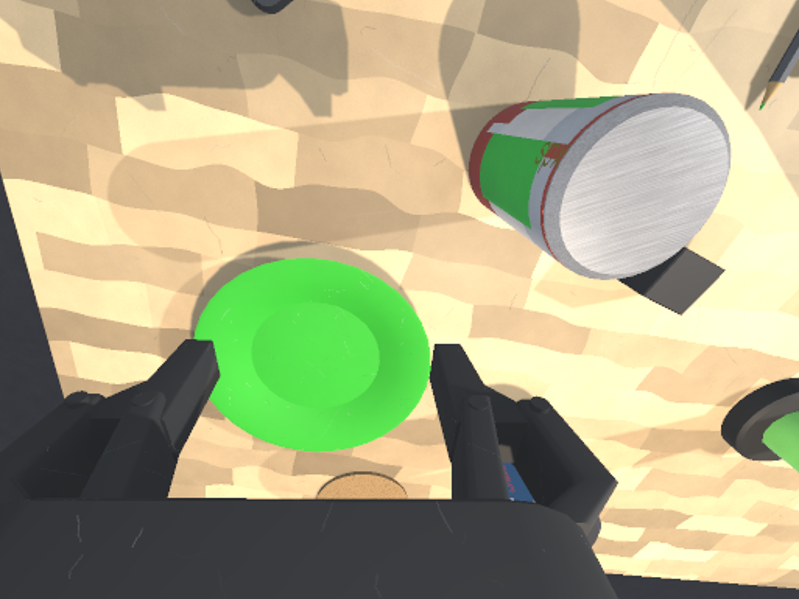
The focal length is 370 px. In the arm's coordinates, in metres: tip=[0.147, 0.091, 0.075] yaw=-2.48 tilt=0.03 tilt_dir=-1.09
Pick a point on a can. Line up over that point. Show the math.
Can: at (605, 176)
Where the gripper would land: (343, 225)
Offset right in the picture ≈ 0.096 m
Offset up in the picture ≈ 0.051 m
Picture right, in the arm's axes = (cos(yaw), sin(yaw)) = (cos(-2.48), sin(-2.48)) = (-0.789, -0.614)
Picture up, in the arm's axes = (-sin(yaw), cos(yaw)) = (0.614, -0.789)
Move = offset right × picture right + offset up × picture up = 0.096 × (-0.789, -0.614) + 0.051 × (0.614, -0.789) = (-0.044, -0.099) m
Goal = tip + move = (0.147, 0.091) + (-0.044, -0.099) = (0.103, -0.008) m
Length of the move = √((-0.044)² + (-0.099)²) = 0.108 m
Lined up before moving (within 0.02 m)? 0.108 ≥ 0.02, so no
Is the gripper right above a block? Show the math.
Block: at (676, 280)
Where the gripper would land: (343, 225)
Offset right in the picture ≈ 0.219 m
Offset up in the picture ≈ -0.021 m
Picture right, in the arm's axes = (cos(yaw), sin(yaw)) = (cos(-2.48), sin(-2.48)) = (-0.789, -0.614)
Picture up, in the arm's axes = (-sin(yaw), cos(yaw)) = (0.614, -0.789)
Move = offset right × picture right + offset up × picture up = 0.219 × (-0.789, -0.614) + (-0.021) × (0.614, -0.789) = (-0.186, -0.118) m
Goal = tip + move = (0.147, 0.091) + (-0.186, -0.118) = (-0.039, -0.027) m
Length of the move = √((-0.186)² + (-0.118)²) = 0.220 m
Lined up (within 0.02 m)? 0.220 ≥ 0.02, so no
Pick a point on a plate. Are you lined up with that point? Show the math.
Plate: at (315, 353)
Where the gripper would land: (343, 225)
Offset right in the picture ≈ -0.023 m
Offset up in the picture ≈ -0.105 m
Picture right, in the arm's axes = (cos(yaw), sin(yaw)) = (cos(-2.48), sin(-2.48)) = (-0.789, -0.614)
Picture up, in the arm's axes = (-sin(yaw), cos(yaw)) = (0.614, -0.789)
Move = offset right × picture right + offset up × picture up = -0.023 × (-0.789, -0.614) + (-0.105) × (0.614, -0.789) = (-0.046, 0.097) m
Goal = tip + move = (0.147, 0.091) + (-0.046, 0.097) = (0.101, 0.188) m
Length of the move = √((-0.046)² + 0.097²) = 0.107 m
Lined up (within 0.02 m)? 0.107 ≥ 0.02, so no
